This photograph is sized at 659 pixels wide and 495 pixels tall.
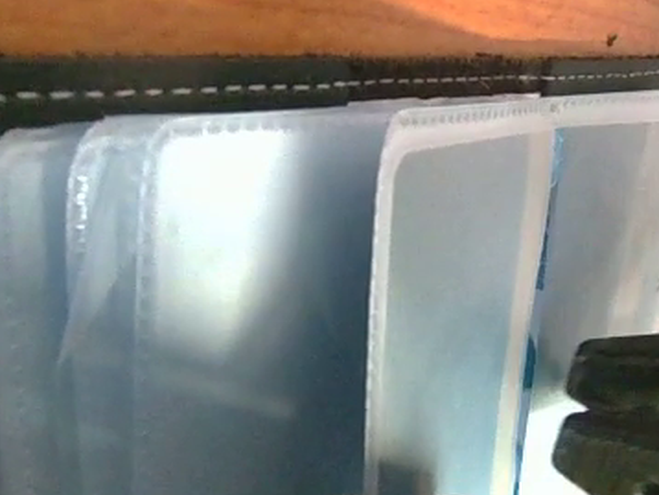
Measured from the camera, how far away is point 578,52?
12.5 centimetres

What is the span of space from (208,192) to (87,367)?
21 mm

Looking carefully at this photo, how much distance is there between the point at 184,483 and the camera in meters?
0.08

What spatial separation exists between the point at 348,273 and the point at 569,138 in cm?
5.2

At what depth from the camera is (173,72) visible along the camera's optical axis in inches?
3.02

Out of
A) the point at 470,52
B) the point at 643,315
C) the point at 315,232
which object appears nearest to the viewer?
the point at 315,232

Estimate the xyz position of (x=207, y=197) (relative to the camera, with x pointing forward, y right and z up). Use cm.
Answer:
(7.4, -1.2, 0.5)

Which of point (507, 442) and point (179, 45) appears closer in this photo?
point (179, 45)

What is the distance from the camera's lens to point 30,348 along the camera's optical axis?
68 mm

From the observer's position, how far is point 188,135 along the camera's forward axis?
7.1cm

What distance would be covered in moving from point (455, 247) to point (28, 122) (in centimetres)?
6.0

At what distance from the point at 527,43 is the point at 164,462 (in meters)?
0.08

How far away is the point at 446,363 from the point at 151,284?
0.05m

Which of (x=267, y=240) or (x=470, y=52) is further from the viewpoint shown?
(x=470, y=52)

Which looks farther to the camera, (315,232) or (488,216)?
(488,216)

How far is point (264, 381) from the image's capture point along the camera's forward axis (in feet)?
0.28

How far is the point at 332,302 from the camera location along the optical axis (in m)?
0.09

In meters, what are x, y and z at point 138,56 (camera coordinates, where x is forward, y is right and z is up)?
(0.074, -0.019, 0.019)

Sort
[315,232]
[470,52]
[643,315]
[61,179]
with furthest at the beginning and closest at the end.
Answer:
[643,315], [470,52], [315,232], [61,179]

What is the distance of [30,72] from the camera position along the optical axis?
0.221 ft

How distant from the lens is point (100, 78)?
72mm

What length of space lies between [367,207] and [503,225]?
0.03 meters

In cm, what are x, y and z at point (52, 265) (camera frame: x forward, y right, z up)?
(6.7, -2.5, -0.2)
